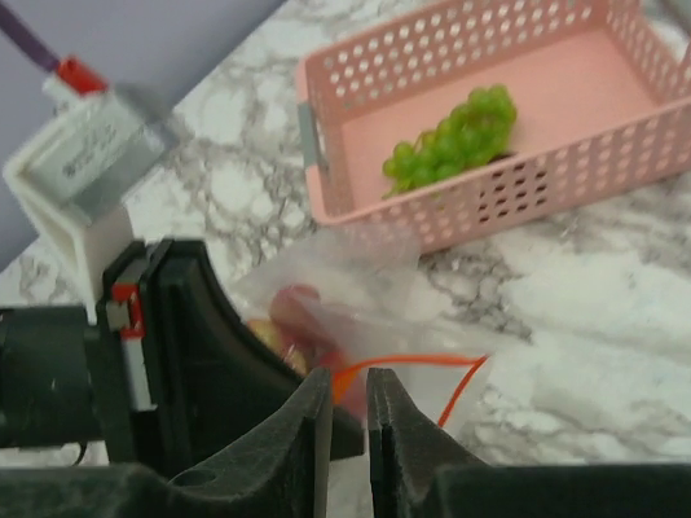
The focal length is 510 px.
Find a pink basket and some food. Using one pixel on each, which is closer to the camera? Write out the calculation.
Pink basket: pixel (592, 48), depth ≈ 46.8 cm
Food: pixel (472, 135), depth ≈ 41.7 cm
Comparison: 41.7 < 46.8
Closer to the camera: food
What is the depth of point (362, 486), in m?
0.35
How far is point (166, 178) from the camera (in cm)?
58.4
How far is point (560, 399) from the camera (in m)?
0.34
